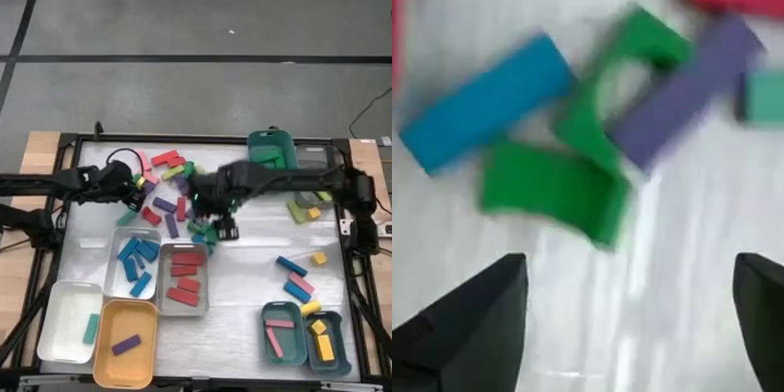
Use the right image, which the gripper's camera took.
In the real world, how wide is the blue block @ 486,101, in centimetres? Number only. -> 2.5
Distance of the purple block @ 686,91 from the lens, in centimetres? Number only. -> 21.0
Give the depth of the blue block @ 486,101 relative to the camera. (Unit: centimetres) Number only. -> 20.3
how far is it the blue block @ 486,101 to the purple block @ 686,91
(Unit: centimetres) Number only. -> 8.6
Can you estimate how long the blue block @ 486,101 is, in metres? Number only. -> 0.075
